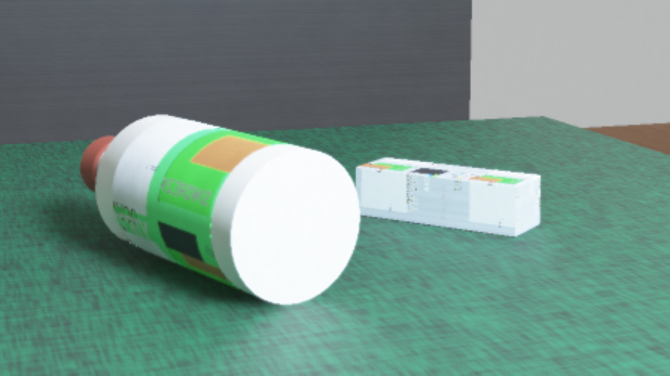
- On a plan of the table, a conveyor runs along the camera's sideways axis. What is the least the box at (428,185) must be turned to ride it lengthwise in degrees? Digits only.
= 32
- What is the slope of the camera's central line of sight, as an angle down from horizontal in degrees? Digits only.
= 12
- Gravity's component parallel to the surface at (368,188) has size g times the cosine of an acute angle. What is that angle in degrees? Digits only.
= 0
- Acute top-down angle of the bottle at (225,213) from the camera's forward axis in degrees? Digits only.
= 37
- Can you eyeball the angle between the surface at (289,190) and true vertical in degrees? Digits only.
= 0
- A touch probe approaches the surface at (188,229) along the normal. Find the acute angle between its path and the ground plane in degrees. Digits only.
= 5
